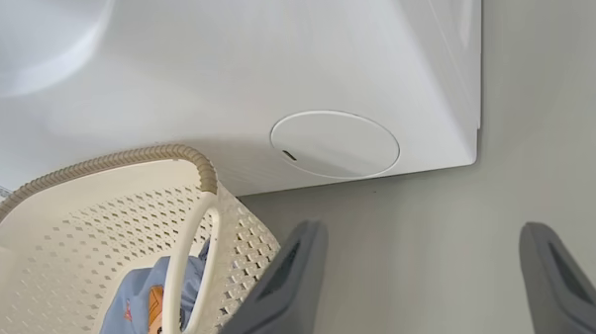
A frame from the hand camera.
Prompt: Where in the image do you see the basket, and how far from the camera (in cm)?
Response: (31, 293), 55.5 cm

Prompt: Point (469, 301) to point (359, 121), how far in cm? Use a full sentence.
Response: The direct distance between point (469, 301) and point (359, 121) works out to 16.9 cm.

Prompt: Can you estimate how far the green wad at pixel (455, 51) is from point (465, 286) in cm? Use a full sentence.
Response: I can't spot any green wad.

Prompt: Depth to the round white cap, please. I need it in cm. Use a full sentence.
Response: The range from the camera to the round white cap is 41.9 cm.

